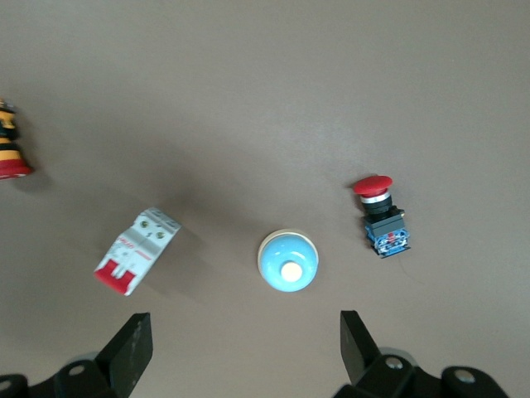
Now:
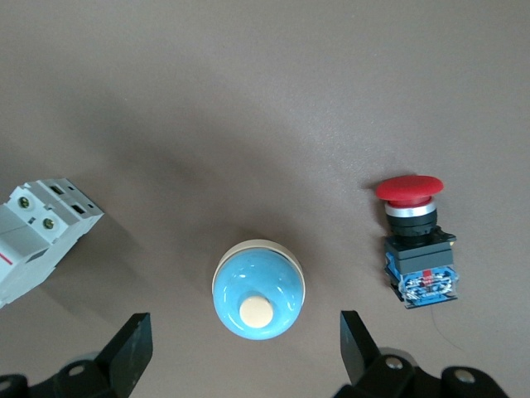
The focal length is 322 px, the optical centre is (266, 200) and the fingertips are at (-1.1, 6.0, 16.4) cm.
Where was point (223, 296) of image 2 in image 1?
[268, 267]
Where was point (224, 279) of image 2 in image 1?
[267, 256]
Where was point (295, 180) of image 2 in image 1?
[302, 188]
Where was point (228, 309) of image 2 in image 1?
[273, 274]
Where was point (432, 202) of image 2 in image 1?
[388, 191]
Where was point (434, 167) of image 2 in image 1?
[387, 169]
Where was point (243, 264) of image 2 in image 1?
[277, 246]
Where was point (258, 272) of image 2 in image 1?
[288, 249]
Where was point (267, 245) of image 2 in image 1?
[289, 231]
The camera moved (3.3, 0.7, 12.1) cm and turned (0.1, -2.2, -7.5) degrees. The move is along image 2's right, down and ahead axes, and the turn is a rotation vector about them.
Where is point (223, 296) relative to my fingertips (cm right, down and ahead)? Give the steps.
Same point in image 1: (268, 267)
Lens distortion: small
Corrected for the turn = (268, 267) rotated by (-0.1, 2.2, 7.5) degrees = (272, 268)
Parallax in x = 272 - 223 = 49 px
Pixels from centre = 272 - 266 = 6 px
Depth = (focal length * move right - pixels from centre * move ahead) / parallax = (322 * 3.3 - 6 * 12.1) / 49 = (1062.6 - 72.6) / 49 = 990 / 49 = 20.2 cm
Right of the camera = (x - centre x) * depth / focal length = (223 - 266) * 20.2 / 322 = -2.7 cm
Down from the camera = (y - centre y) * depth / focal length = (296 - 200) * 20.2 / 322 = 6.0 cm
From the fingertips = (right, down, depth) - fingertips = (-2.7, 6.0, 20.2) - (-1.1, 6.0, 16.4) = (-1.6, 0.0, 3.8) cm
Between the fingers? no
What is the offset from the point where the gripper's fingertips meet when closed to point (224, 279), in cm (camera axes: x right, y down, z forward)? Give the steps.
Same point in image 1: (267, 256)
Lens distortion: small
Corrected for the turn = (267, 256) rotated by (-0.1, 2.2, 7.5) degrees = (272, 257)
Parallax in x = 272 - 224 = 48 px
Pixels from centre = 272 - 266 = 6 px
Depth = (focal length * move right - pixels from centre * move ahead) / parallax = (322 * 3.3 - 6 * 12.1) / 48 = (1062.6 - 72.6) / 48 = 990 / 48 = 20.6 cm
Right of the camera = (x - centre x) * depth / focal length = (224 - 266) * 20.6 / 322 = -2.7 cm
Down from the camera = (y - centre y) * depth / focal length = (279 - 200) * 20.6 / 322 = 5.1 cm
From the fingertips = (right, down, depth) - fingertips = (-2.7, 5.1, 20.6) - (-1.1, 6.0, 16.4) = (-1.6, -0.9, 4.2) cm
Between the fingers? no
